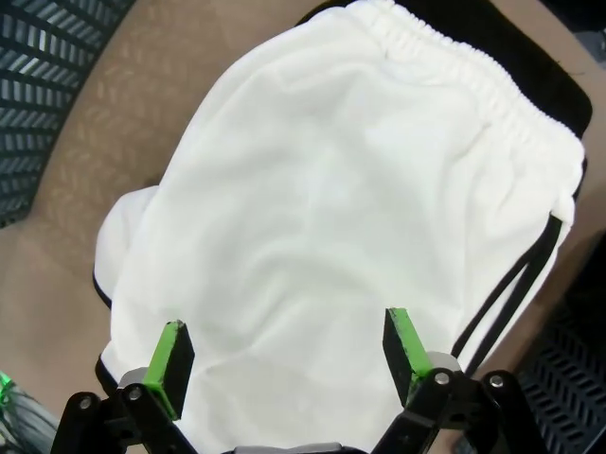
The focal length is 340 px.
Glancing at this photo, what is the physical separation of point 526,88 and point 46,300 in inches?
15.49

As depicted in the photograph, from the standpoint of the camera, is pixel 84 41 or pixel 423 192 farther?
pixel 84 41

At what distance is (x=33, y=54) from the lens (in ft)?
0.44

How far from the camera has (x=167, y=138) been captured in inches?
8.64

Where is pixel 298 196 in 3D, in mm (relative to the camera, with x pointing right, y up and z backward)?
(-2, 18, -158)

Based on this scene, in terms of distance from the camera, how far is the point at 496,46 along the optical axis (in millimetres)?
158

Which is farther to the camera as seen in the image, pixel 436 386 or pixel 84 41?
pixel 84 41

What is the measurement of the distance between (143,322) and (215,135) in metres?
0.10

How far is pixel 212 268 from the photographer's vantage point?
156 millimetres

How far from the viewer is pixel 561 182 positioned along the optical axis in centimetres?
13.7

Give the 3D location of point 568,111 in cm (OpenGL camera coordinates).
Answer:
(15.9, 7.4, -15.2)

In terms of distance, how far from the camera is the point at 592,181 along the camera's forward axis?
234 mm

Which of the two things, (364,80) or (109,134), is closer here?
(364,80)

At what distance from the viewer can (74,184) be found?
0.22m

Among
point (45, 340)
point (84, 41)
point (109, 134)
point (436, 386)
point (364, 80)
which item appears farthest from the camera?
point (45, 340)

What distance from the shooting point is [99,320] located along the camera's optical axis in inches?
9.64

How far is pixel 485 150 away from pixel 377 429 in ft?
0.51

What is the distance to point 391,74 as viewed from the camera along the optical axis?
0.456ft

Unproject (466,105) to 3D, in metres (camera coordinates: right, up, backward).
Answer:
(0.074, 0.059, -0.137)

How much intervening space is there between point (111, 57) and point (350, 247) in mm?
220

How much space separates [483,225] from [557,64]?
12.3cm

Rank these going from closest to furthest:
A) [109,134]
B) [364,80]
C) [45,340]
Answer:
[364,80] → [109,134] → [45,340]

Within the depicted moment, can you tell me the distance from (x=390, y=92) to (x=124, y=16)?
209 mm
